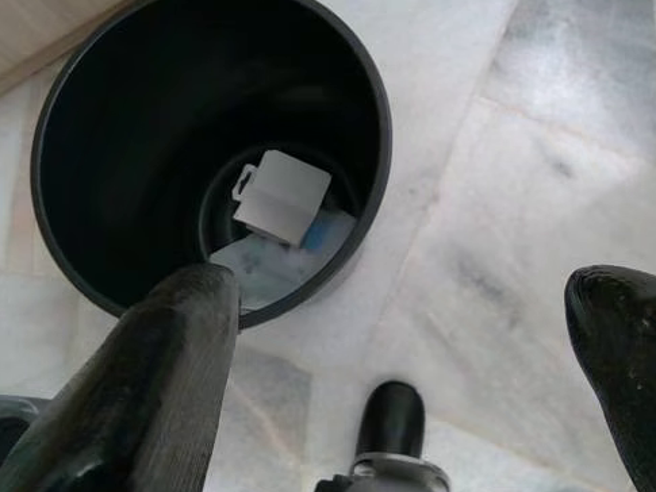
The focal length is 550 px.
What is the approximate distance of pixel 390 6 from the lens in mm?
717

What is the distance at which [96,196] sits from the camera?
49.7cm

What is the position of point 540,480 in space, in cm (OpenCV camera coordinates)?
(23.6, 26.2, 61.1)

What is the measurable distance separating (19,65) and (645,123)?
0.805 metres

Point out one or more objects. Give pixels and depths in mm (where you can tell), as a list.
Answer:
- white trash (277, 199): 667 mm
- bin (148, 127)

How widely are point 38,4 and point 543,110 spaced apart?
0.614 metres

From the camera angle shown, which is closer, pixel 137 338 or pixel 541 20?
pixel 137 338

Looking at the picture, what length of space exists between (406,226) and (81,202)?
36.7 cm

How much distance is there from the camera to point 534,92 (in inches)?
26.78

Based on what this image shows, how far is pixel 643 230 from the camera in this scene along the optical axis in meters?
0.644

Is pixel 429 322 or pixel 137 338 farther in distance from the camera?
pixel 429 322

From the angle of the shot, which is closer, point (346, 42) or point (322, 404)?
point (346, 42)

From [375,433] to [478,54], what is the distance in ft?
1.567

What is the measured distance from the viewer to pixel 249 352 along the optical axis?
0.670m

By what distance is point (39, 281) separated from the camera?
73.3 cm

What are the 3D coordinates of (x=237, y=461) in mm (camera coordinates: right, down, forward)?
(-109, 258, 652)

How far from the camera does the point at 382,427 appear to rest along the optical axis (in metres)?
0.599

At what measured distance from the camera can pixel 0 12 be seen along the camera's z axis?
611 millimetres
